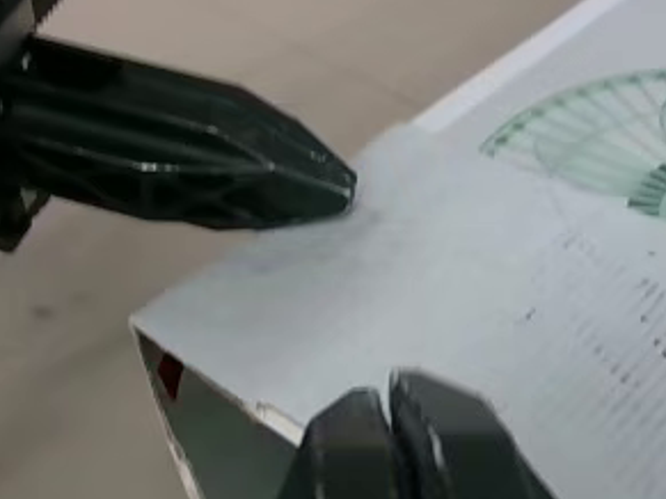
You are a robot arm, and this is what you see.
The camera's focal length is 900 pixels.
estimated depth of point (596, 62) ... 22.9 centimeters
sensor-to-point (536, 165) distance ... 19.8 centimeters
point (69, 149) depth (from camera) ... 18.2 centimeters
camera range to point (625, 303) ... 16.2 centimeters
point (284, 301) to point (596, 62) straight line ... 11.1 centimeters
